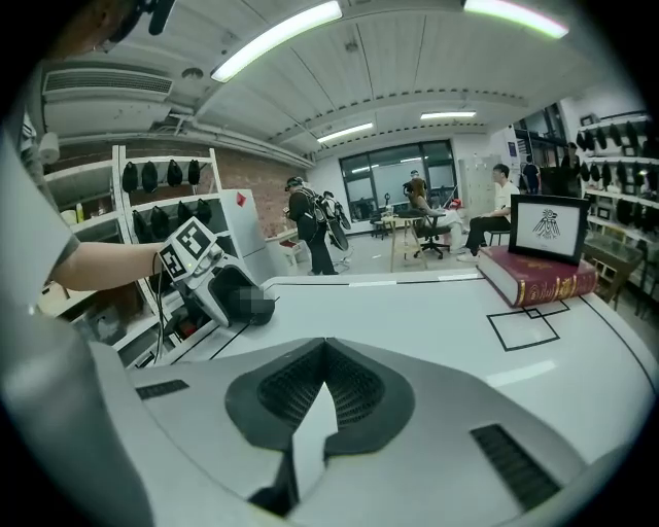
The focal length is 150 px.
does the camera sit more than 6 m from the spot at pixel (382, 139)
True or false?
false
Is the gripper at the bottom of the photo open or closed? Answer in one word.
Closed
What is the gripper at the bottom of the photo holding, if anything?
Nothing
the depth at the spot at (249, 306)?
0.24 m
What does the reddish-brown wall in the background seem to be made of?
It seems to be made of brick.
